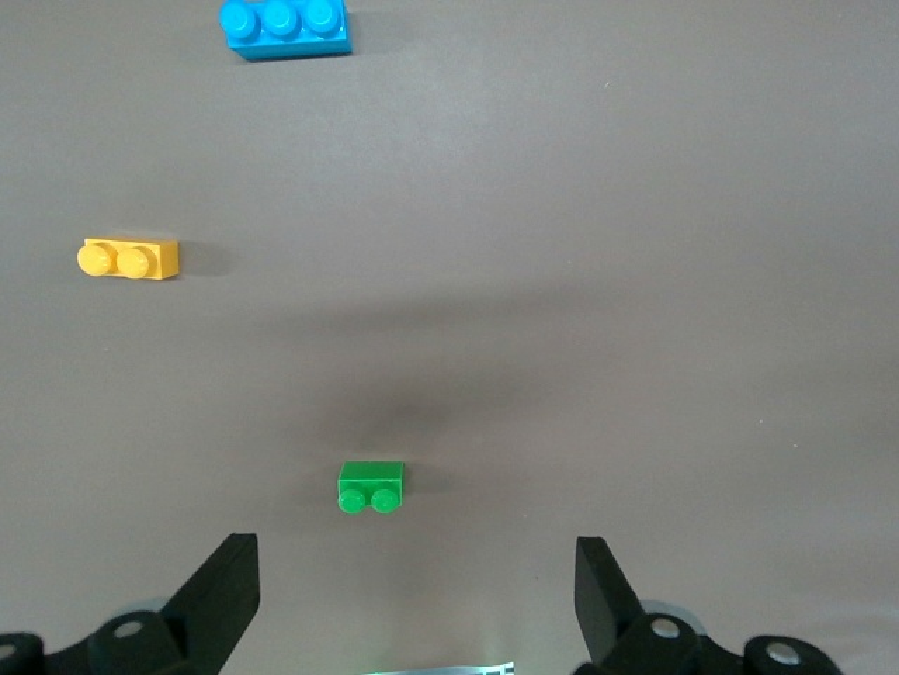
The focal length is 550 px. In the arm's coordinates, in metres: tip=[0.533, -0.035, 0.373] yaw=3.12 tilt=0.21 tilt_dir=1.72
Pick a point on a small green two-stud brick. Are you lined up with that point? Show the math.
Small green two-stud brick: at (371, 487)
Where the gripper would land: (427, 292)
Offset right in the image ~ -0.063 m
Offset up in the image ~ -0.189 m
Image right, in the arm's axes = (cos(yaw), sin(yaw)) = (cos(3.12), sin(3.12)) = (-1.000, 0.022)
Image up, in the arm's axes = (-sin(yaw), cos(yaw)) = (-0.022, -1.000)
Move = offset right * image right + offset up * image up = -0.063 * (-1.000, 0.022) + (-0.189) * (-0.022, -1.000) = (0.067, 0.188) m
Target = tip + move = (0.533, -0.035) + (0.067, 0.188) = (0.600, 0.153) m
Length of the move = sqrt(0.067**2 + 0.188**2) = 0.200 m
Lined up (within 0.02 m)? 0.200 >= 0.02, so no
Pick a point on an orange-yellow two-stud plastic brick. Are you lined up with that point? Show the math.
Orange-yellow two-stud plastic brick: at (128, 259)
Where the gripper would land: (427, 292)
Offset right in the image ~ -0.250 m
Offset up in the image ~ 0.047 m
Image right, in the arm's axes = (cos(yaw), sin(yaw)) = (cos(3.12), sin(3.12)) = (-1.000, 0.022)
Image up, in the arm's axes = (-sin(yaw), cos(yaw)) = (-0.022, -1.000)
Move = offset right * image right + offset up * image up = -0.250 * (-1.000, 0.022) + 0.047 * (-0.022, -1.000) = (0.249, -0.052) m
Target = tip + move = (0.533, -0.035) + (0.249, -0.052) = (0.782, -0.087) m
Length of the move = sqrt(0.249**2 + (-0.052)**2) = 0.254 m
Lined up (within 0.02 m)? 0.254 >= 0.02, so no
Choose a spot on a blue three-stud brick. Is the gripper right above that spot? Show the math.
Blue three-stud brick: at (284, 26)
Where the gripper would land: (427, 292)
Offset right in the image ~ -0.103 m
Offset up in the image ~ 0.221 m
Image right, in the arm's axes = (cos(yaw), sin(yaw)) = (cos(3.12), sin(3.12)) = (-1.000, 0.022)
Image up, in the arm's axes = (-sin(yaw), cos(yaw)) = (-0.022, -1.000)
Move = offset right * image right + offset up * image up = -0.103 * (-1.000, 0.022) + 0.221 * (-0.022, -1.000) = (0.098, -0.223) m
Target = tip + move = (0.533, -0.035) + (0.098, -0.223) = (0.631, -0.258) m
Length of the move = sqrt(0.098**2 + (-0.223)**2) = 0.244 m
Lined up (within 0.02 m)? 0.244 >= 0.02, so no
